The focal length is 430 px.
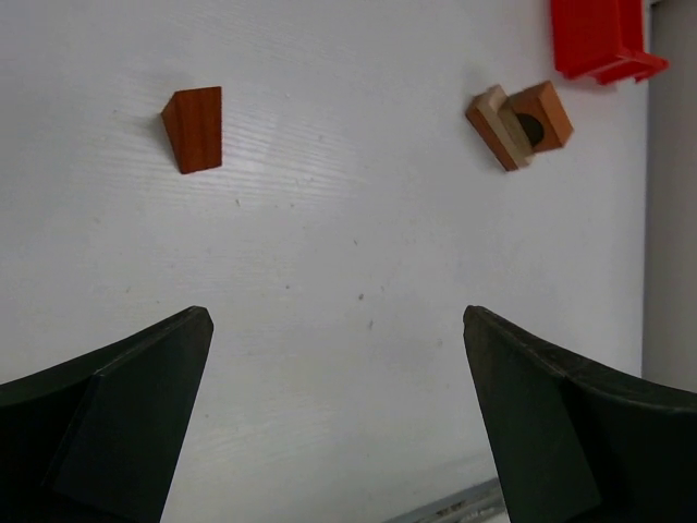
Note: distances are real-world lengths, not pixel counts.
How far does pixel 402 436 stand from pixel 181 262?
25.4cm

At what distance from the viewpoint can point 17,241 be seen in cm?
23.2

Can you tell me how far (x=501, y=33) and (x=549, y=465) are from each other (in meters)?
0.502

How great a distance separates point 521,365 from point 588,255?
22.25 inches

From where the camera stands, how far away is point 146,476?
0.105 metres

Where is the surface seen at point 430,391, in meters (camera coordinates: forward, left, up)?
(0.415, -0.077, -0.121)

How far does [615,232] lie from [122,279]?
2.146 ft

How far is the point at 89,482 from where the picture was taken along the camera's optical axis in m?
0.083

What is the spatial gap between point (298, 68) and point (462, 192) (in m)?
0.203

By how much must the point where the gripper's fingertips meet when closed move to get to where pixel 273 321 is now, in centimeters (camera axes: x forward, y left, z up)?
(17.0, 5.2, -2.4)

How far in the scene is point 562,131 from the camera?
1.342 feet

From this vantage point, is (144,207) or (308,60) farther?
(308,60)

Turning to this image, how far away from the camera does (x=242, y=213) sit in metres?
0.304

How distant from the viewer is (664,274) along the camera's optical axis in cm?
72.0

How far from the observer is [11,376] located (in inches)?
9.11

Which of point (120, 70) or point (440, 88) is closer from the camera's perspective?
point (120, 70)

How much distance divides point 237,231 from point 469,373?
0.286m

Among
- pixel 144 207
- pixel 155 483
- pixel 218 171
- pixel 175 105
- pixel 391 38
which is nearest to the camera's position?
pixel 155 483

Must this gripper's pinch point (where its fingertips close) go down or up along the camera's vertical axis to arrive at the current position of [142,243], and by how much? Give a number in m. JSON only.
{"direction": "up", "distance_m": 0.032}

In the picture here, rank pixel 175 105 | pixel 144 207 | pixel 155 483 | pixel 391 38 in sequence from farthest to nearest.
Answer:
pixel 391 38 > pixel 144 207 > pixel 175 105 > pixel 155 483

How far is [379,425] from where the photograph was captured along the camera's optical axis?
38.0cm

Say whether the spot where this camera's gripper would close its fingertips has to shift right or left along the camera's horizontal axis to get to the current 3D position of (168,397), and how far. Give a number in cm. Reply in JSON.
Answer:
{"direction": "left", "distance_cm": 4.5}

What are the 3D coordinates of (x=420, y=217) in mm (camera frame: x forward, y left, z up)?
(403, -65, 48)

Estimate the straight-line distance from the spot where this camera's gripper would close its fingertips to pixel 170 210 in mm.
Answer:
178

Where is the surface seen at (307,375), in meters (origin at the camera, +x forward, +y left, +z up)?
(0.337, 0.035, -0.085)

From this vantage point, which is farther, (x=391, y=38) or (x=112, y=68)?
(x=391, y=38)

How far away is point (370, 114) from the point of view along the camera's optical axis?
0.368 meters
